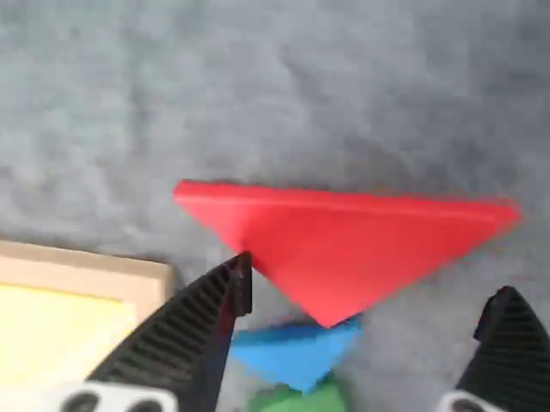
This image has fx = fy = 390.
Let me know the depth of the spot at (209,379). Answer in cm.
9.0
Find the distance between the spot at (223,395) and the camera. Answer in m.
0.149
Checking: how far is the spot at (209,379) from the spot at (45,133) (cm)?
7.7
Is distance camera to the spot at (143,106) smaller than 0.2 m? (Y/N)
Y
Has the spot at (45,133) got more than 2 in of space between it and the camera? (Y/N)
Y
